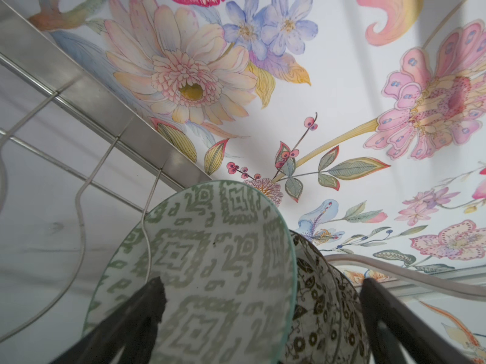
- In the robot's wrist image, does the tool tip move up or down to aim at the black-and-cream bowl at pixel (324, 301)?
- Looks like down.
- you're the gripper. is the green-patterned bowl at pixel (216, 253) less than 20 centimeters from your fingertips? Reply YES or NO.
- YES
- left or right of the jaws: the black-and-cream bowl at pixel (324, 301)
- Going by the photo, right.
- how far is the black-and-cream bowl at pixel (324, 301) in front of gripper along the direction its pointing
Use cm.
- Estimated 4.6 centimeters.
